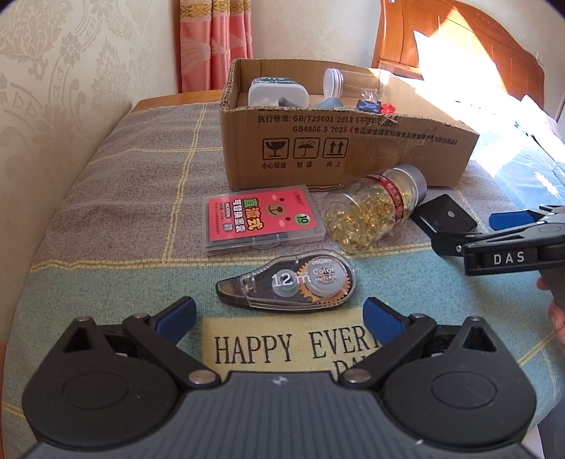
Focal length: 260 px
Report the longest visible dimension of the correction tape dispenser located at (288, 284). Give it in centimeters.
approx. 8.8 cm
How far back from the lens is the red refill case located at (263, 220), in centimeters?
approx. 19.1 cm
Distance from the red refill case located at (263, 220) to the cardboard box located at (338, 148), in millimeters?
approx. 84 mm
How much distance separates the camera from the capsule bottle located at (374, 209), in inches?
approx. 6.6 in
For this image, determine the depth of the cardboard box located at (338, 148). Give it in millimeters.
approx. 199 mm
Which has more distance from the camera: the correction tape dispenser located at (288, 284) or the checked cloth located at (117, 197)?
the checked cloth
